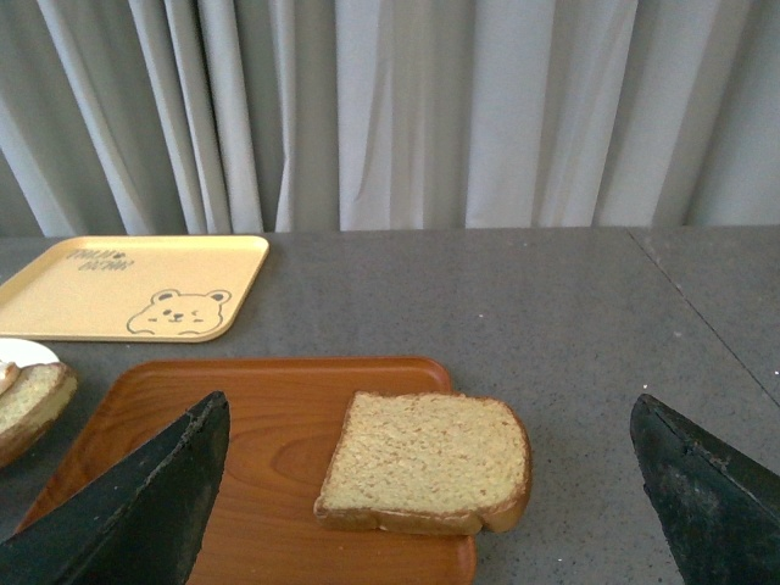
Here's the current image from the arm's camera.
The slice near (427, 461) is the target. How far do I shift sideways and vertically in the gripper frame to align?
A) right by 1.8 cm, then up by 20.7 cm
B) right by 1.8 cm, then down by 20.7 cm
B
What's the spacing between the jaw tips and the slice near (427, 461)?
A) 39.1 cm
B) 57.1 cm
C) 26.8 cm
C
